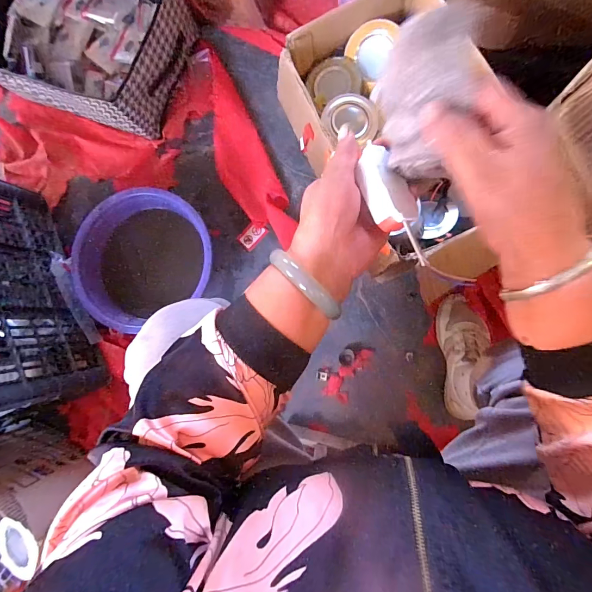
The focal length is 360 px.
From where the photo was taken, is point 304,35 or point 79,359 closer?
point 304,35

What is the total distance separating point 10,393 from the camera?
1.905ft

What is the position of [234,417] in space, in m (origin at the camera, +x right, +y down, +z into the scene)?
(-0.045, 0.087, 0.266)

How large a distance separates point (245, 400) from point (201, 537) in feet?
0.28

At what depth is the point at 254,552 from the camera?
0.713 feet

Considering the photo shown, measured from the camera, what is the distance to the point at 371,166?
289 mm

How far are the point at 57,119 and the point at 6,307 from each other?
0.52 metres

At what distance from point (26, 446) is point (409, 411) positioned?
2.437 ft

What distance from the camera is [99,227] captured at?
0.76 meters

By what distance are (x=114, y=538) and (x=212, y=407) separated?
0.09 meters

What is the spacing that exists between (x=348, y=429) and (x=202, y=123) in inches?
30.33

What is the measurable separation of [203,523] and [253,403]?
3.13 inches

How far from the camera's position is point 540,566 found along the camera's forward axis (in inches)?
7.95

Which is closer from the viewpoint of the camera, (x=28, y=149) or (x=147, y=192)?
(x=147, y=192)

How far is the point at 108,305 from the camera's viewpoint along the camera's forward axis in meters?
0.79

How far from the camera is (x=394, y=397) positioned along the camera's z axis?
30.52 inches

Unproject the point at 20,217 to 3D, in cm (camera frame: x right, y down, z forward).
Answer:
(-62.6, -17.9, 80.8)

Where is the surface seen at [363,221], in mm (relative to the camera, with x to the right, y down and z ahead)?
(56, -62, 302)

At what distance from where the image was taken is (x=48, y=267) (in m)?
0.78

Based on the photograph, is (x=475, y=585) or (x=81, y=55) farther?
(x=81, y=55)

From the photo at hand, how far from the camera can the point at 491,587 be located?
190mm

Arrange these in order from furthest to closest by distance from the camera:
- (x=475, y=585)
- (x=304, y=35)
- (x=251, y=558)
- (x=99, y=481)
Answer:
1. (x=304, y=35)
2. (x=99, y=481)
3. (x=251, y=558)
4. (x=475, y=585)

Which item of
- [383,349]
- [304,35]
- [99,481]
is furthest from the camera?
[383,349]
